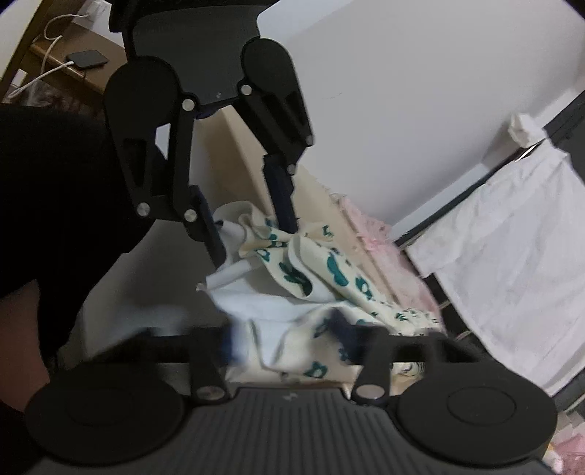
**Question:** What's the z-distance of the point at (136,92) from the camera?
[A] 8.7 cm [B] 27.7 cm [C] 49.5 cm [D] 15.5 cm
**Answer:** [A] 8.7 cm

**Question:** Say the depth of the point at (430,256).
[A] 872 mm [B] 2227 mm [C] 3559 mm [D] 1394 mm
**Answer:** [A] 872 mm

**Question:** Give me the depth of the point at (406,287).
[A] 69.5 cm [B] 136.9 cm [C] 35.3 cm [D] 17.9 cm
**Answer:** [A] 69.5 cm

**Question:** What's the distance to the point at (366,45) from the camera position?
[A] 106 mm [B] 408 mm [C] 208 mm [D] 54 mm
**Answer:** [B] 408 mm

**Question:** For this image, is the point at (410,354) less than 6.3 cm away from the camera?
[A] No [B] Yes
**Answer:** [A] No

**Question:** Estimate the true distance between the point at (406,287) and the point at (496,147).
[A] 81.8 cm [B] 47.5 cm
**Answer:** [A] 81.8 cm

